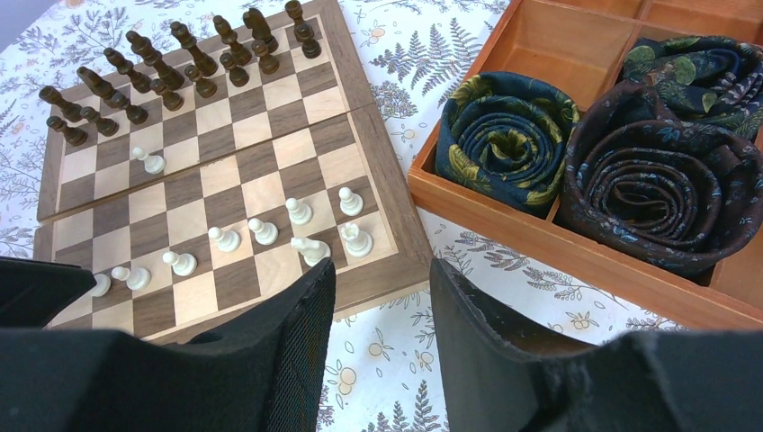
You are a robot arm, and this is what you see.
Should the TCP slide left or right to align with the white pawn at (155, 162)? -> left
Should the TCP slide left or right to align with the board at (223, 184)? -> left
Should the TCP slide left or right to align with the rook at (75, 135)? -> left
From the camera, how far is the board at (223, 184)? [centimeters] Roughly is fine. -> approximately 29 cm
